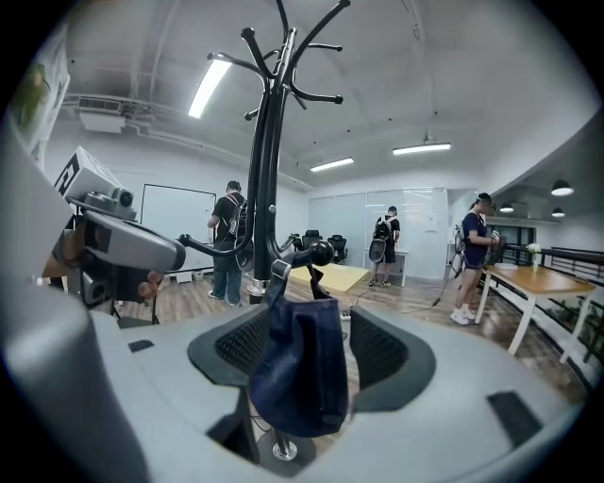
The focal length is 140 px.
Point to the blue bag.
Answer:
(300, 368)

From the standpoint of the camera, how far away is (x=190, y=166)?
2.454 metres

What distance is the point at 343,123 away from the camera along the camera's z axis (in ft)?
9.142

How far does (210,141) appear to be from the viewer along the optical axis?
2626mm

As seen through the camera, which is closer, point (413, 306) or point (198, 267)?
point (413, 306)

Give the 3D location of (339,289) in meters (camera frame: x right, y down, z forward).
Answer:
(0.214, 0.318, 0.839)

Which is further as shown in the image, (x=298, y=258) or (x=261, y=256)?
(x=261, y=256)

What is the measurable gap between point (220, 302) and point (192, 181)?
2.596m

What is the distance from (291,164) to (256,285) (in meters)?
4.948

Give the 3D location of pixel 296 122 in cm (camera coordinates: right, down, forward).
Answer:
(-18.8, -277.0, 285.9)

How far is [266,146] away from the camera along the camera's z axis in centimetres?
19.4

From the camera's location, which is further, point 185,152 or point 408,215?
point 408,215

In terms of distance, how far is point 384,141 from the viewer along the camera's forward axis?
119.67 inches

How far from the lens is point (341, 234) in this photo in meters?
4.311

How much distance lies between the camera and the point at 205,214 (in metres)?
2.236

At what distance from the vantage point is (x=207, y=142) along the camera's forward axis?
2566 millimetres

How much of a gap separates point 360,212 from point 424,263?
222.7 centimetres

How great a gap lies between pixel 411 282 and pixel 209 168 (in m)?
5.449
